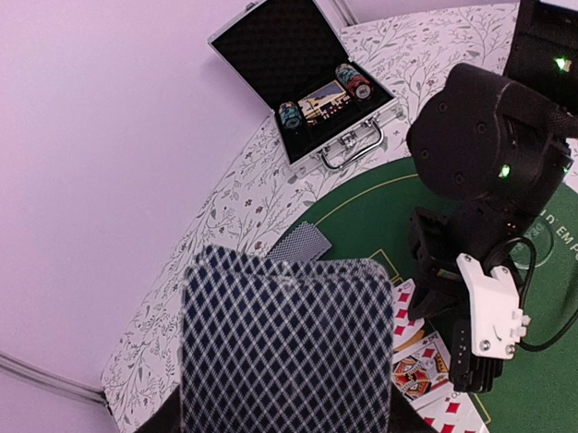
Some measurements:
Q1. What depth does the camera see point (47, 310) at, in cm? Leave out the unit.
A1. 46.7

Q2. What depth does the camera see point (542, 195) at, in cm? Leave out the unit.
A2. 15.8

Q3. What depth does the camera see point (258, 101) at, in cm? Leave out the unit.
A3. 69.7

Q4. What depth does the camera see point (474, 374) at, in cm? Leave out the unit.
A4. 15.3

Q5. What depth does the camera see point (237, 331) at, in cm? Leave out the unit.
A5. 6.9

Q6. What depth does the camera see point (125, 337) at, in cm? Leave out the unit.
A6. 57.1

